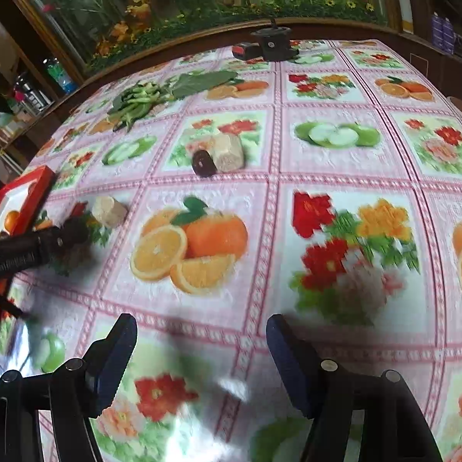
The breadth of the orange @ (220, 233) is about 5 centimetres.
